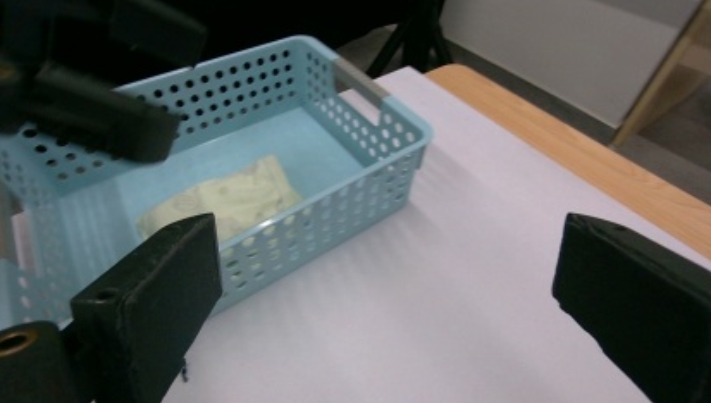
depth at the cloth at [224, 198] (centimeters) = 32
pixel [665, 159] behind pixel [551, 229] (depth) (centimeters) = 95
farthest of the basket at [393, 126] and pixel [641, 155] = pixel [641, 155]
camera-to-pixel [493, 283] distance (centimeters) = 30
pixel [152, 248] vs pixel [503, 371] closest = pixel [152, 248]
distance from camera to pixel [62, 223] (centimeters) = 32
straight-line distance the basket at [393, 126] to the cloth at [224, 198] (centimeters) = 16
